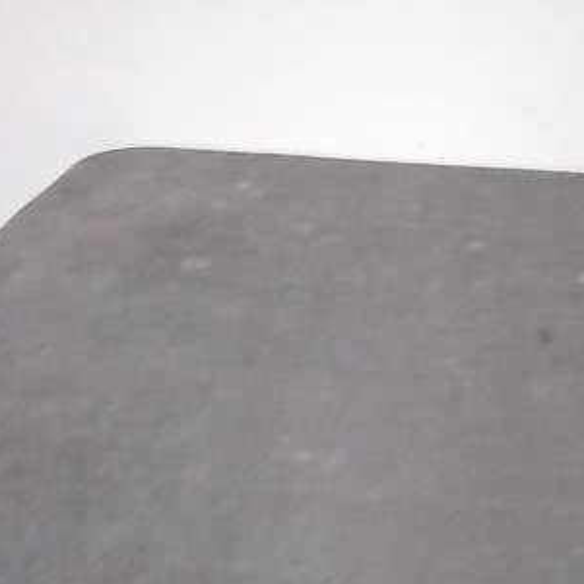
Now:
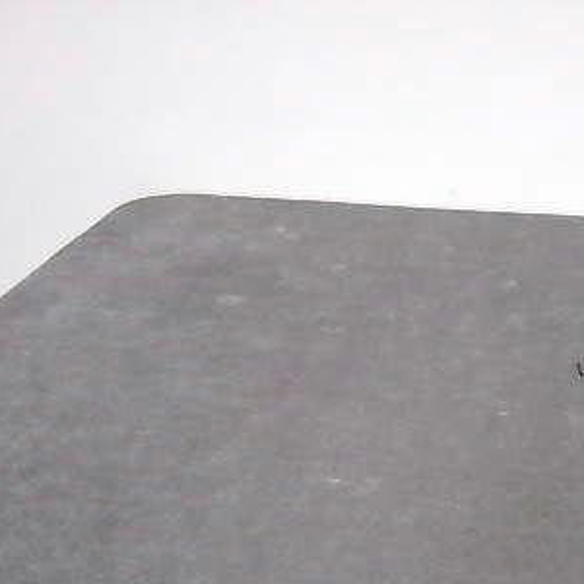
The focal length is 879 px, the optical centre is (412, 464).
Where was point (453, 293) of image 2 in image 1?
[421, 256]
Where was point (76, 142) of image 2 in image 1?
[34, 94]
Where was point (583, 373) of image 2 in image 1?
[548, 341]
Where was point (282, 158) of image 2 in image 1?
[247, 111]
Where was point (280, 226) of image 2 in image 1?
[246, 183]
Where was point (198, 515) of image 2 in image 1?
[168, 491]
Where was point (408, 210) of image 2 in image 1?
[376, 166]
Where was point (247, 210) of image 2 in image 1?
[212, 165]
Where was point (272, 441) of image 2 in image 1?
[241, 414]
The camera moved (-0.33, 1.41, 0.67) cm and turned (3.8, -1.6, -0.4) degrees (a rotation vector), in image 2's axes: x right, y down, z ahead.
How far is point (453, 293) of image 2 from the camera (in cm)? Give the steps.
In image 1: (421, 256)
Lens distortion: small
Corrected for the turn = (421, 256) rotated by (-3.8, 1.6, 0.4) degrees = (447, 317)
Disparity in y = 317 - 293 = 24 px
Pixels from centre = 317 - 464 = -147 px
Depth = (focal length * move down - pixels from centre * move ahead) / disparity = (879 * 1.41 - (-147) * 0.67) / 24 = (1239.39 - (-98.49)) / 24 = 1337.88 / 24 = 55.7 cm
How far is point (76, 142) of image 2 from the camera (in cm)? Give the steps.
In image 1: (34, 94)
Lens distortion: small
Corrected for the turn = (34, 94) rotated by (-3.8, 1.6, 0.4) degrees = (74, 162)
Disparity in y = 162 - 142 = 20 px
Pixels from centre = 162 - 464 = -302 px
Depth = (focal length * move down - pixels from centre * move ahead) / disparity = (879 * 1.41 - (-302) * 0.67) / 20 = (1239.39 - (-202.34)) / 20 = 1441.73 / 20 = 72.1 cm
